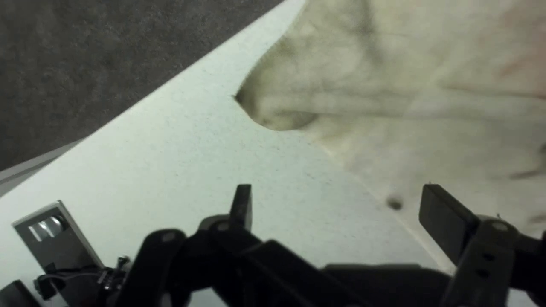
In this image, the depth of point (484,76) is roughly 0.23 m.
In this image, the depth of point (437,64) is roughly 0.24 m.
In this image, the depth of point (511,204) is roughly 0.26 m.
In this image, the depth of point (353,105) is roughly 0.28 m.
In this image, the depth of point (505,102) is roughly 0.23 m.
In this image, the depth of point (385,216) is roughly 0.32 m.
